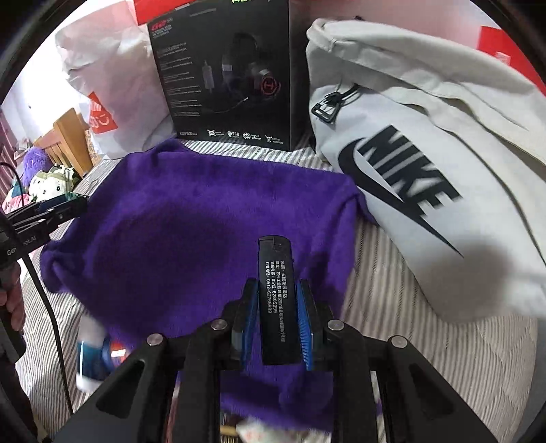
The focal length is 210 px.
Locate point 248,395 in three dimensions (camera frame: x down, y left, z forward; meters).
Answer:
(0.116, 0.020, 0.113)

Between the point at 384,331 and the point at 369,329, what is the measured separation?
1.4 cm

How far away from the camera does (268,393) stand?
11.7 centimetres

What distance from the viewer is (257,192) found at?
22.1 cm

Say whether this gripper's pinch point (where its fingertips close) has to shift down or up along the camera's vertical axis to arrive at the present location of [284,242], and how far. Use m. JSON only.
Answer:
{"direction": "up", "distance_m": 0.030}

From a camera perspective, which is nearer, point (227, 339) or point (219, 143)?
point (227, 339)

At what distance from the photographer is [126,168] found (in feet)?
0.82

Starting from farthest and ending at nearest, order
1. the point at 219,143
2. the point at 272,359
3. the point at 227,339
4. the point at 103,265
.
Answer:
the point at 219,143
the point at 103,265
the point at 272,359
the point at 227,339

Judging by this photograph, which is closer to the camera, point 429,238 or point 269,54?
point 429,238

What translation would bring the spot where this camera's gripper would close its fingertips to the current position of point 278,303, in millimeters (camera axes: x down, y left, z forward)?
(4, 0, -17)

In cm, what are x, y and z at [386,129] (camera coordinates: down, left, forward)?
(-8.4, -8.9, 14.0)

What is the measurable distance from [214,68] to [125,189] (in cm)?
21.1

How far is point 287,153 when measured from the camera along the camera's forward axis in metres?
0.28

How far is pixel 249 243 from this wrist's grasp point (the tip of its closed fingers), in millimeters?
74

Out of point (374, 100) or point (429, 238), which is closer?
point (429, 238)

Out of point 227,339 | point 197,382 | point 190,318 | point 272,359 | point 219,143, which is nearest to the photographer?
point 197,382

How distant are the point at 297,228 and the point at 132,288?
6.97 inches

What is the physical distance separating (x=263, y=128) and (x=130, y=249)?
22.9 centimetres

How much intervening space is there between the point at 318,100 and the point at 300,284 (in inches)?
8.12

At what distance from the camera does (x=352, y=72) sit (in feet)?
0.49

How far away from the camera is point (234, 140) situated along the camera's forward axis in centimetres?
29.7

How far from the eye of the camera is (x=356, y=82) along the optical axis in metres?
0.16

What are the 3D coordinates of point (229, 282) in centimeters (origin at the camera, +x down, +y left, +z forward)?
(4.3, 4.1, 17.2)

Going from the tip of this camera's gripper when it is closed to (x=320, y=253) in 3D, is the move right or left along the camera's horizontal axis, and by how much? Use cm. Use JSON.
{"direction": "right", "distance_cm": 3.5}

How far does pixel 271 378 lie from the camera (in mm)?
125

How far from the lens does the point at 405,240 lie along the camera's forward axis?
0.15 metres

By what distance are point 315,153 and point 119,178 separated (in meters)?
0.30
